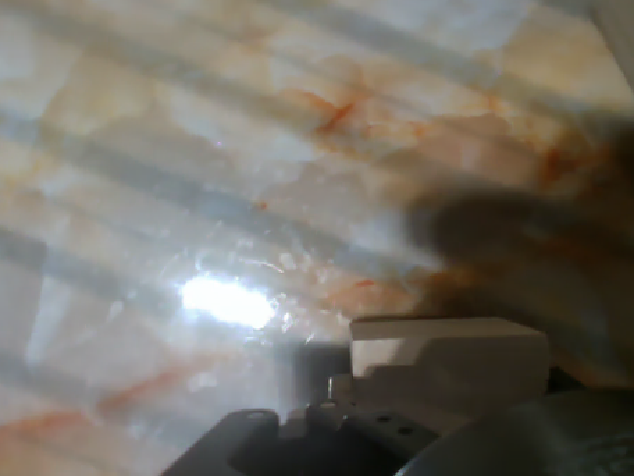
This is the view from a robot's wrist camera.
Operator: How far off is the spot at (196, 63) from whoever took this picture?
Robot: 26.3cm
Operator: Please give distance of the held block near (451, 355) from the spot at (3, 461).
Robot: 18.9cm
Operator: Estimate depth: the spot at (86, 448).
Robot: 25.5cm
